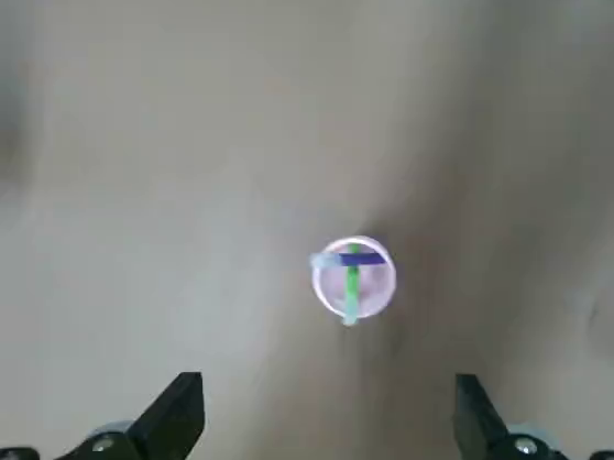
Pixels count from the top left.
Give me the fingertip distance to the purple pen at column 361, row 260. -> Roughly 36.8 centimetres.
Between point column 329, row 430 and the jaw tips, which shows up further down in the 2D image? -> Point column 329, row 430.
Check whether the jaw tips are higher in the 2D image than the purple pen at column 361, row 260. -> No.
